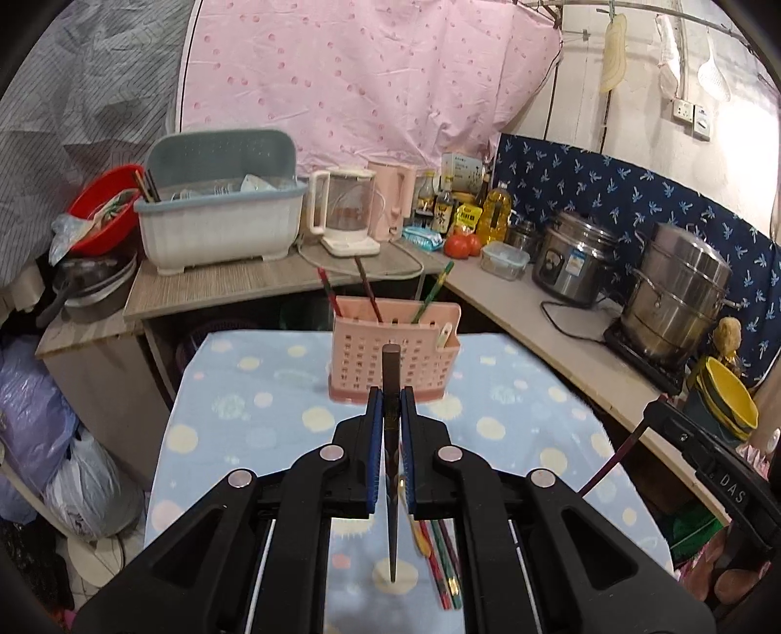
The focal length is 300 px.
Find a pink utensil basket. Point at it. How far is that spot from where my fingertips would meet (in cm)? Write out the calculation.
Where the fingertips would meet: at (390, 394), depth ≈ 13.1 cm
Pink utensil basket: at (359, 337), depth ≈ 38.1 cm
Forward = object depth - fingertip depth = 38.1 - 13.1 = 25.0 cm
Right of the fingertips ≈ -4.0 cm
Down from the fingertips ≈ -0.8 cm
Distance = √(forward² + right² + down²) = √(25.0² + (-4.0)² + (-0.8)²) = 25.3 cm
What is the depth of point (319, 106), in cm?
71.7
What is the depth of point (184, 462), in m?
0.279
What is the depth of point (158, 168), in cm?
50.1
